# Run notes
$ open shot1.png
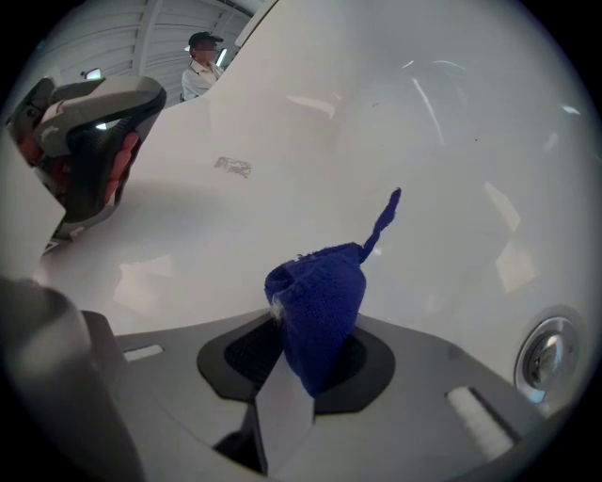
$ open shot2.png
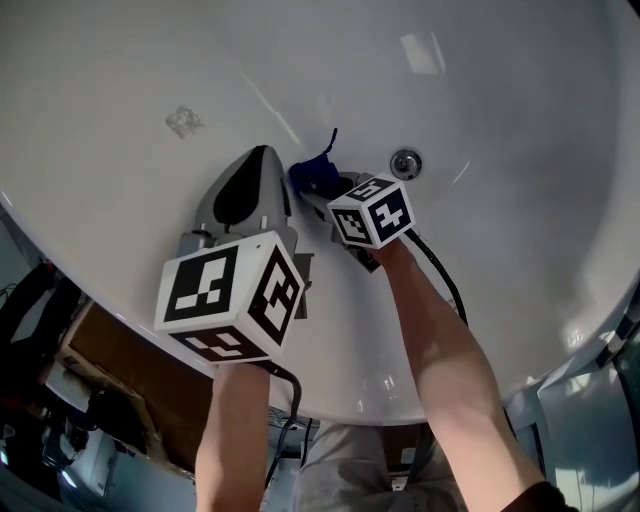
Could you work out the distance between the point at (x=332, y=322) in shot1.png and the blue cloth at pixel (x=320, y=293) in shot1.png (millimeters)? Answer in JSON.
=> {"estimate_mm": 18}
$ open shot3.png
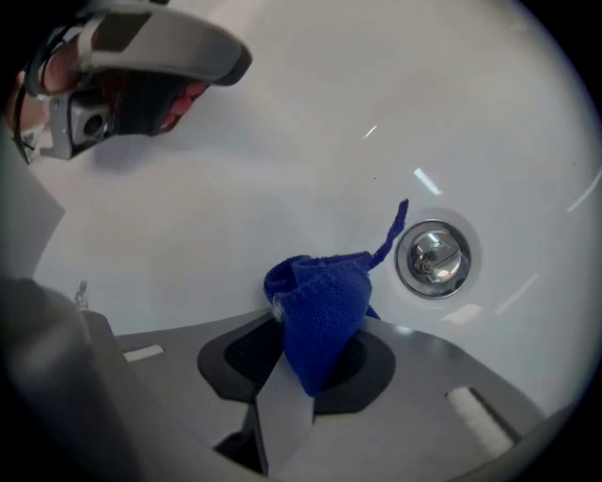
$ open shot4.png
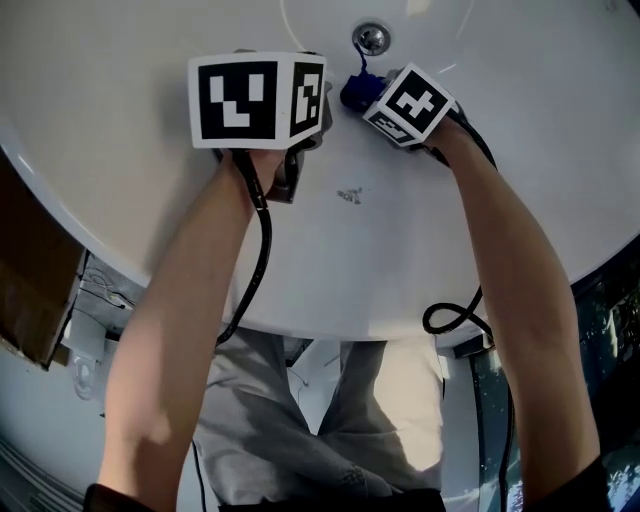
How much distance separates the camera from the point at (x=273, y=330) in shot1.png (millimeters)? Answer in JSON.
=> {"estimate_mm": 82}
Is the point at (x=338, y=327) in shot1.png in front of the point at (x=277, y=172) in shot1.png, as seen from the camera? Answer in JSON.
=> {"estimate": true}
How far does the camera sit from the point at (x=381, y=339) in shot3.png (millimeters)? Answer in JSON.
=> {"estimate_mm": 54}
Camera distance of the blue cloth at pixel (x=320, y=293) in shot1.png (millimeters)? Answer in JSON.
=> {"estimate_mm": 68}
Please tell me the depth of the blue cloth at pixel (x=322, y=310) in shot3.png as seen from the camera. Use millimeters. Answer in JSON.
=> {"estimate_mm": 65}
